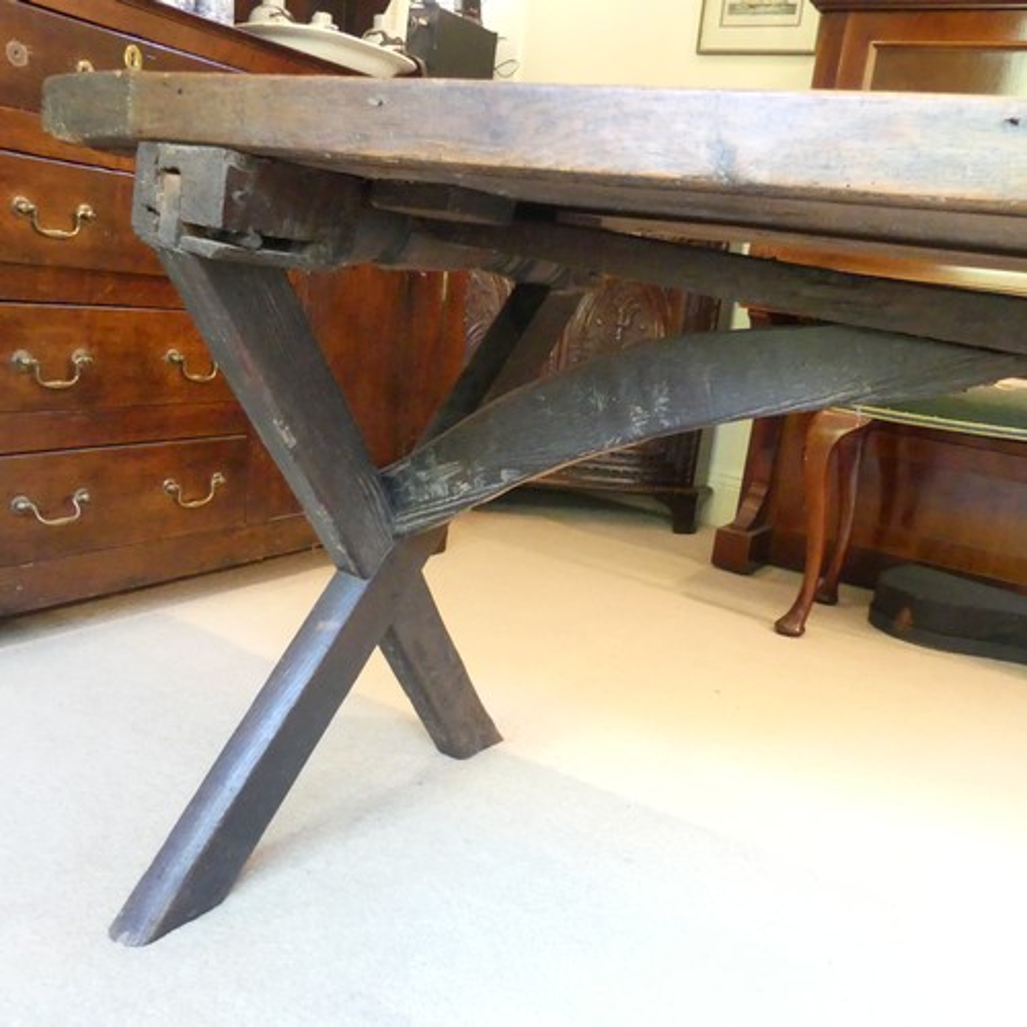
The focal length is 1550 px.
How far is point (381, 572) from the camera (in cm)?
157.7
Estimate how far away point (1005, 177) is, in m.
0.99
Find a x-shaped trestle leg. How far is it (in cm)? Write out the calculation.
Location: (352, 596)
Endpoints: (204, 910), (284, 276)
Span in pixels = sqrt((284 - 204)^2 + (910 - 276)^2) = 639 px
Physical span ≈ 62.0 cm
Depth = focal length * physical span / span in pixels = 1550 * 62.0 / 639 = 150.4 cm
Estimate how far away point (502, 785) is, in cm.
179.7
